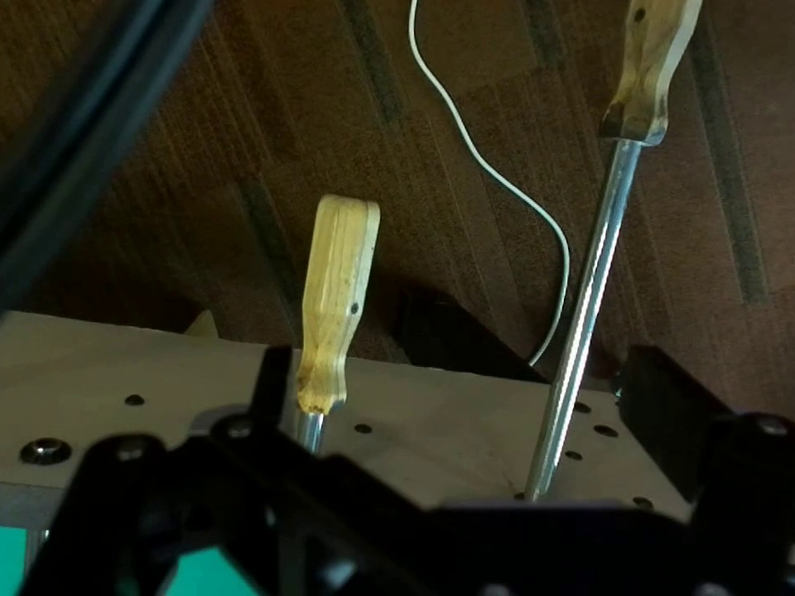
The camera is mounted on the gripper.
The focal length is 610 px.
(1) Looking at the wooden handle at (346, 216), how wide is it (centimetres)? Leave out the unit.
Solution: 3.4
(2) What is the true length of the wooden handle at (346, 216), not its size in pixels (centimetres)? Leave out the unit.
Solution: 12.4
